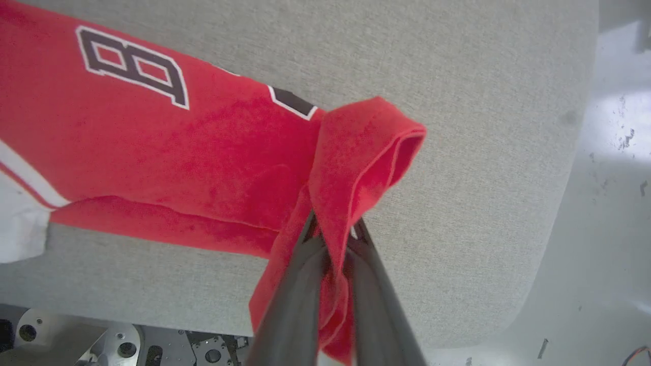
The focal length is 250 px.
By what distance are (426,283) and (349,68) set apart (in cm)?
20.2

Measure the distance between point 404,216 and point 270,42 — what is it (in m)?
0.170

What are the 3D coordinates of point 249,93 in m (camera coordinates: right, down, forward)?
(-0.050, -0.059, 0.166)

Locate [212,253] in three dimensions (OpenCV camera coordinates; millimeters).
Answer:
(-84, 54, 185)

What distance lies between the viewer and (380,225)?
8.29 inches

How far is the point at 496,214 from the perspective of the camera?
0.803 feet

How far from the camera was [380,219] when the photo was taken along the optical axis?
210 mm

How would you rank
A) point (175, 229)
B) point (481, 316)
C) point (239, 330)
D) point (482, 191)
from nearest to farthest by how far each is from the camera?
point (175, 229) → point (239, 330) → point (482, 191) → point (481, 316)

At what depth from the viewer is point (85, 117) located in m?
0.146

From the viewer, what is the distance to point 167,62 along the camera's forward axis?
6.07 inches

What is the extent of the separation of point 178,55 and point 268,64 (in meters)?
0.057

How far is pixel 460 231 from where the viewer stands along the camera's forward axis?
23.4 cm

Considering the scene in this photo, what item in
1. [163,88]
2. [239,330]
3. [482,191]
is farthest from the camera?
[482,191]

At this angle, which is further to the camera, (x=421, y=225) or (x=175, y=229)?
(x=421, y=225)

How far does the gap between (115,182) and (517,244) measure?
358mm

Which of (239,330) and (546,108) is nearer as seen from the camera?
(239,330)

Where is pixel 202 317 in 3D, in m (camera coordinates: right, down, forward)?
(-0.096, 0.106, 0.192)

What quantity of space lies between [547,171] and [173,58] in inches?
13.90

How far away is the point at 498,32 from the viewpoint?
22.2 cm

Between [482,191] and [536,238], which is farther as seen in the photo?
[536,238]

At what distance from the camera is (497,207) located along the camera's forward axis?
0.243 m

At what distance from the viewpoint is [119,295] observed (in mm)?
178
